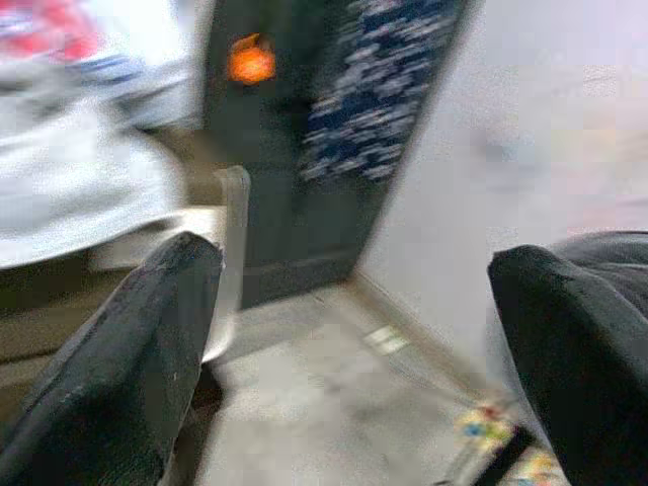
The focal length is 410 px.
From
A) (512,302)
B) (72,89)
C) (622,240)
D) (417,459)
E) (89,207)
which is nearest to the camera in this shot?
(512,302)

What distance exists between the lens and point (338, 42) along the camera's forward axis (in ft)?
2.922

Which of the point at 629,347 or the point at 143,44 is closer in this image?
the point at 629,347

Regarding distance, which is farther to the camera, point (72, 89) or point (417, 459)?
point (417, 459)

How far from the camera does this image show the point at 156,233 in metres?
0.306

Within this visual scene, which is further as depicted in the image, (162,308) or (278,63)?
(278,63)

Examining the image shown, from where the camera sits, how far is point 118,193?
28.6 centimetres

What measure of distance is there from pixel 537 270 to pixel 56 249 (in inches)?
10.41

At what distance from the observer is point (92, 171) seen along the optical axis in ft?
0.906

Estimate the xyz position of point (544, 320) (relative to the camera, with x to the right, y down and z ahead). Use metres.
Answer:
(0.043, 0.015, 0.079)

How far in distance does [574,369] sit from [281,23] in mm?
936

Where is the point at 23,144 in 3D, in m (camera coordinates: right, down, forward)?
(-0.186, -0.061, 0.259)

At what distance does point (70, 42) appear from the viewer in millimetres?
343

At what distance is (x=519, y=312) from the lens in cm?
8.8

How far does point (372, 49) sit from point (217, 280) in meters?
0.990

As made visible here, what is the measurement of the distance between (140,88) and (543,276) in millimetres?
415

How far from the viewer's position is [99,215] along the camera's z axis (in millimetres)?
272

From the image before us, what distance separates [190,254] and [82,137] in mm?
266

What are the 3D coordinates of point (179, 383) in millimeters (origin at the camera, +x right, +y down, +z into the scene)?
(-26, 27, 77)

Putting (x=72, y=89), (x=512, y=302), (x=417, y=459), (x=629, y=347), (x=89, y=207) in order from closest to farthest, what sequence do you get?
(x=629, y=347)
(x=512, y=302)
(x=89, y=207)
(x=72, y=89)
(x=417, y=459)

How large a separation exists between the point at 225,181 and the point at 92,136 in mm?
123

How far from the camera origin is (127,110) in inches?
15.72

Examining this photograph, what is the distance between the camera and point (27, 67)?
1.040ft
